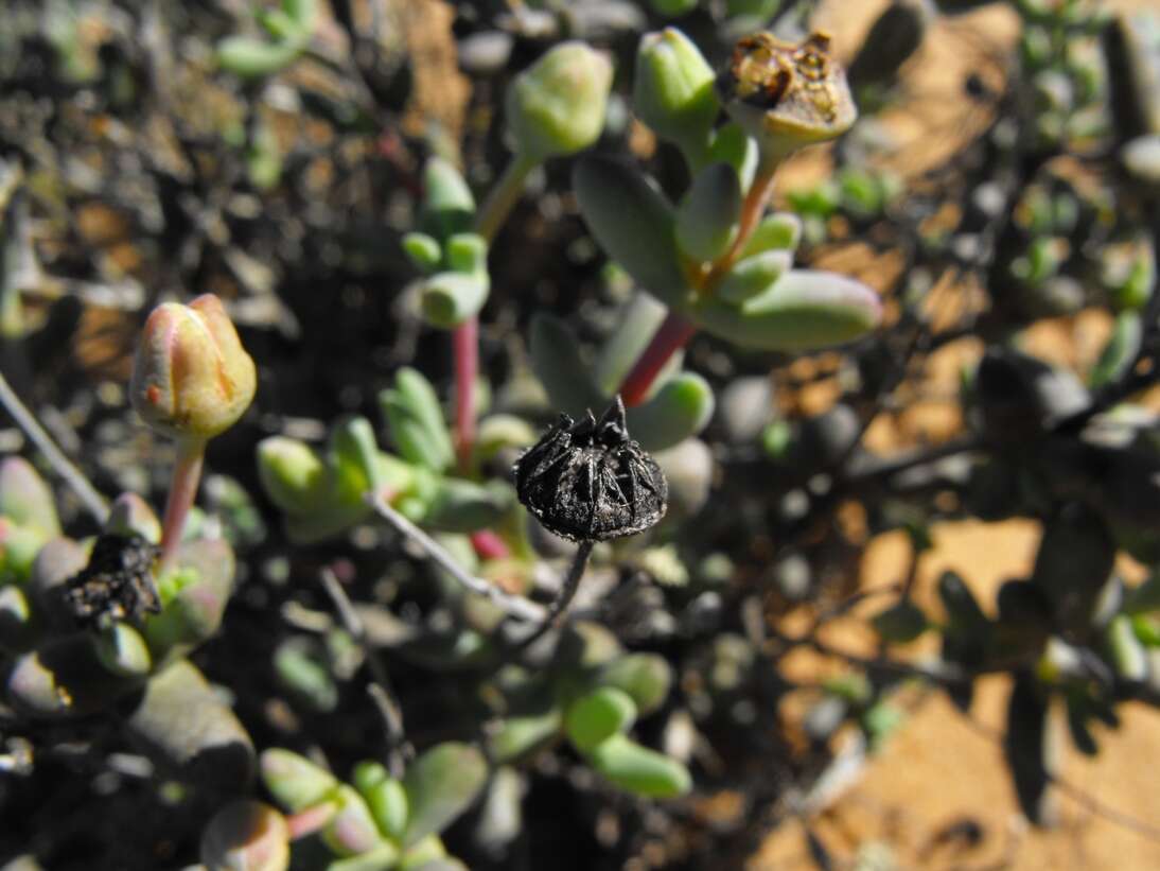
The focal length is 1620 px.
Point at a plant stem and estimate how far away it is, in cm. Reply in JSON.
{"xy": [470, 327], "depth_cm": 11.7}
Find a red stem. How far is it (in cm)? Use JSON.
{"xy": [716, 272], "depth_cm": 10.4}
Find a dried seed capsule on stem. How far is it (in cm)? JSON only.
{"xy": [590, 489], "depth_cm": 7.9}
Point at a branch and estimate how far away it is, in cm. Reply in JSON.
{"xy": [453, 567], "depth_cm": 9.9}
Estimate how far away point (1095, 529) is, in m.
0.117
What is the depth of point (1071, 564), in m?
0.115
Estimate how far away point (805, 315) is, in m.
0.103
